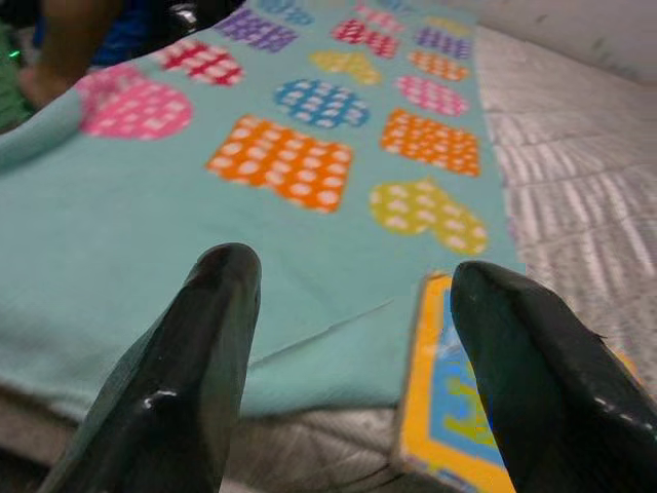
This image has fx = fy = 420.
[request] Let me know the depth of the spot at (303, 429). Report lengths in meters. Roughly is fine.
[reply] I'd estimate 0.24 m.
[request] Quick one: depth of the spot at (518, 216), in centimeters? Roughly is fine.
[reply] 49 cm, roughly.
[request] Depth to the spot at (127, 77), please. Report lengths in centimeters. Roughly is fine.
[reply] Estimated at 47 cm.
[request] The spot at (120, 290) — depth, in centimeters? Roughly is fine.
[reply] About 28 cm from the camera.
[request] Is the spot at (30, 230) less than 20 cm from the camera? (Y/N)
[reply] N.
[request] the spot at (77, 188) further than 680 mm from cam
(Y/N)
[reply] N.
